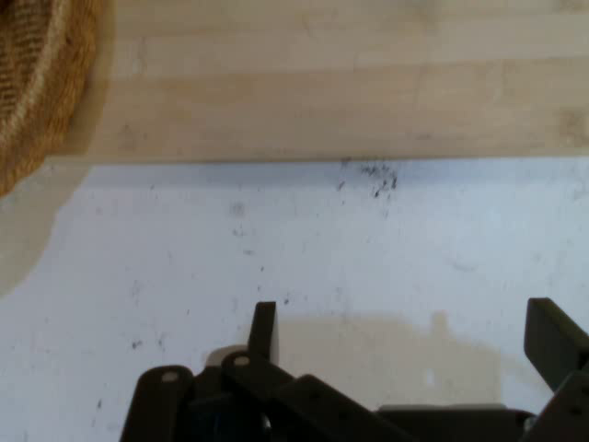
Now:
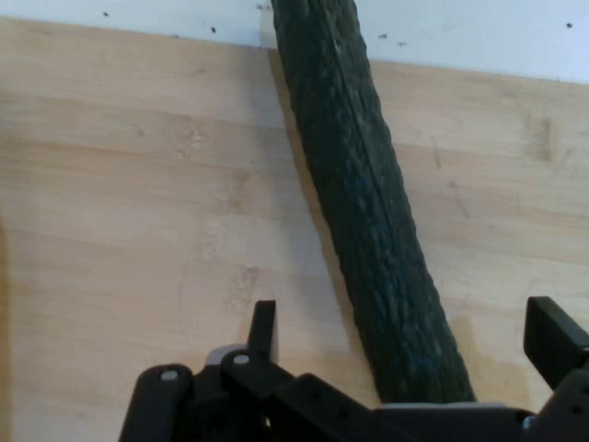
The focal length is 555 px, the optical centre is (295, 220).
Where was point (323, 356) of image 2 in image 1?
out of view
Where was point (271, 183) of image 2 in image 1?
out of view
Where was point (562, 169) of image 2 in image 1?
out of view
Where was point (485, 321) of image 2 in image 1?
out of view
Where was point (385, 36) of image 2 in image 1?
out of view
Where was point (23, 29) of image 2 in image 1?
out of view
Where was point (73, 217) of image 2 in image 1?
out of view
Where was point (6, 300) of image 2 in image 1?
out of view
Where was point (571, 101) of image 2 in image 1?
out of view
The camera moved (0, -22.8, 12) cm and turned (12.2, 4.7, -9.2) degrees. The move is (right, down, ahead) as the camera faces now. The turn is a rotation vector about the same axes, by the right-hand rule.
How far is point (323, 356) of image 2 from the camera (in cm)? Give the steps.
Same point in image 1: out of view, so can't triangulate
Depth by eye ~ 26.1 cm
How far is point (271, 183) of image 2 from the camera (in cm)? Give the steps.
Same point in image 1: out of view, so can't triangulate
Depth by eye ~ 29.2 cm
